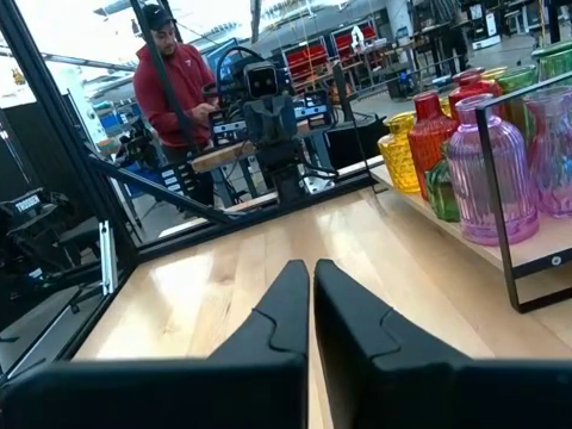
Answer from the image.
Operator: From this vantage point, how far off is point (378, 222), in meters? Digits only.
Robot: 0.558
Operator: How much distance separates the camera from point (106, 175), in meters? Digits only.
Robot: 0.715
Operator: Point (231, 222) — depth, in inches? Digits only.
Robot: 29.5
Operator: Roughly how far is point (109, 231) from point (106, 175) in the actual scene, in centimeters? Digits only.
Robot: 10.5
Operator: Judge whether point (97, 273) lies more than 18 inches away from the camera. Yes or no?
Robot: yes
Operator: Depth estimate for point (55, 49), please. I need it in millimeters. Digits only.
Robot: 3472
